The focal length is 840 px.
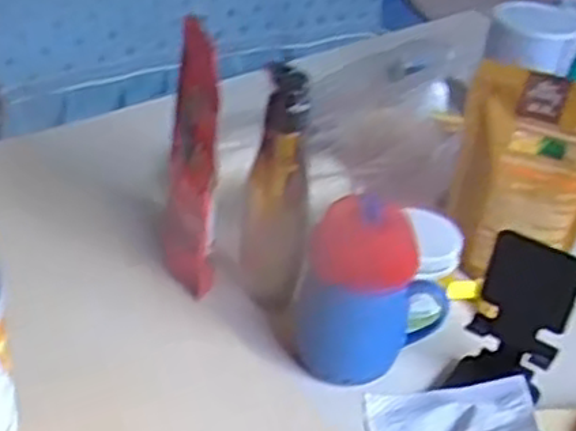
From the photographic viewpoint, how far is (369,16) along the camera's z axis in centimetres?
181.8

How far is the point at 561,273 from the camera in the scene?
584 mm

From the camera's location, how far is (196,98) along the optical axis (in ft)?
2.113

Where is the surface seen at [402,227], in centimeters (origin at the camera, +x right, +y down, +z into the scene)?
(8.1, 0.9, 60.6)

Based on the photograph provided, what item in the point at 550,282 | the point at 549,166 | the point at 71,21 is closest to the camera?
the point at 550,282

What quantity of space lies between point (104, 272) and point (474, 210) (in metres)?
0.359

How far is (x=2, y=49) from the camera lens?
51.65 inches

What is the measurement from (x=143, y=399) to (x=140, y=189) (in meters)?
0.300

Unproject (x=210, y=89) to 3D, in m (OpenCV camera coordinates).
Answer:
(-0.056, -0.091, 0.613)

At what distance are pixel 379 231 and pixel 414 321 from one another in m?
0.114

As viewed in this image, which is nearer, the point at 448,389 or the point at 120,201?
the point at 448,389

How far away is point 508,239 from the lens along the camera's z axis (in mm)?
594

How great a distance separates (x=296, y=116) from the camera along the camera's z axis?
619 millimetres

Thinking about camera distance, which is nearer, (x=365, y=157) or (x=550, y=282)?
(x=550, y=282)

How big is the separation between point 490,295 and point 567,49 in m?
0.456

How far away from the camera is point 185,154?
666 mm

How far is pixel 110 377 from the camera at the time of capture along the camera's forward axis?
60.3 centimetres

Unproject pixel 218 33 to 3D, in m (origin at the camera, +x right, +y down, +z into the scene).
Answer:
(-0.130, -0.338, 1.581)

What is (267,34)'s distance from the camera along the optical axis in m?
1.627

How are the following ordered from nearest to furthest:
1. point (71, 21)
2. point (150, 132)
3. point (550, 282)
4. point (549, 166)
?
point (550, 282)
point (549, 166)
point (150, 132)
point (71, 21)

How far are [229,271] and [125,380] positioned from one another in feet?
0.569

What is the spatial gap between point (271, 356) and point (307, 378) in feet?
0.116

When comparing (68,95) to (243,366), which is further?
(68,95)
